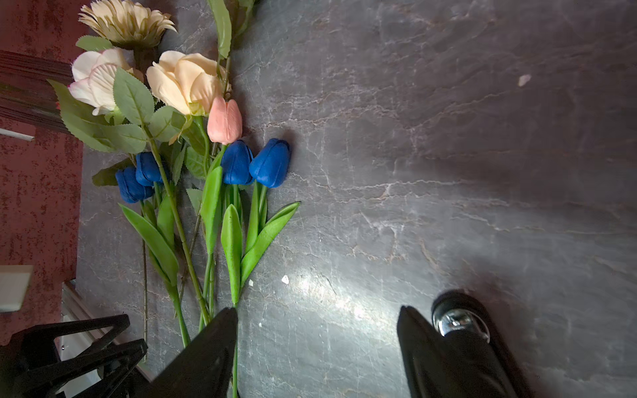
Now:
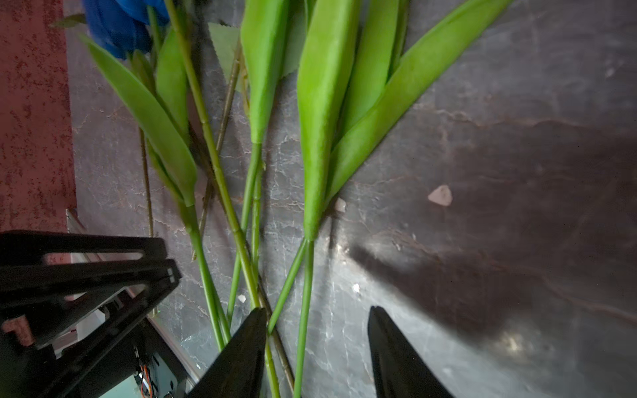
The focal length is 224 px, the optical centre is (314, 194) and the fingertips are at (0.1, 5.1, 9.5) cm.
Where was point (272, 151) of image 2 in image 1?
[220, 253]
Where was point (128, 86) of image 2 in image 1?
[142, 224]
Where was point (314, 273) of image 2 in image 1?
[242, 319]
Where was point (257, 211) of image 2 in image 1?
[212, 287]
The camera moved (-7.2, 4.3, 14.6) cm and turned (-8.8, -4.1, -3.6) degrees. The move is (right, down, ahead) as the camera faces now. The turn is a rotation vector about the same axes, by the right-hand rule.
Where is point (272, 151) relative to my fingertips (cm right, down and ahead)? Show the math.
In image 1: (220, 253)
Lens distortion: small, but non-square pixels can throw off triangulation
Depth: about 14.3 cm
Right of the camera = (x - centre x) * depth / focal length = (272 - 314) * 14.3 / 224 = -2.7 cm
Down from the camera = (y - centre y) * depth / focal length = (151 - 194) * 14.3 / 224 = -2.7 cm
From the fingertips = (right, down, depth) - fingertips = (-2.7, -2.7, 14.3) - (0.1, 5.1, 9.5) = (-2.8, -7.8, 4.8) cm
Between the fingers? no
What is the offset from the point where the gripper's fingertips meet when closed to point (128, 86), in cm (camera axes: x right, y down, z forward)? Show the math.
In image 1: (142, 224)
Lens distortion: small, but non-square pixels can throw off triangulation
Depth: about 14.2 cm
Right of the camera: about -11.8 cm
Down from the camera: about -6.4 cm
From the fingertips = (right, down, depth) - fingertips = (-11.8, -6.4, 14.2) - (0.1, 5.1, 9.5) = (-11.9, -11.5, 4.7) cm
Between the fingers? no
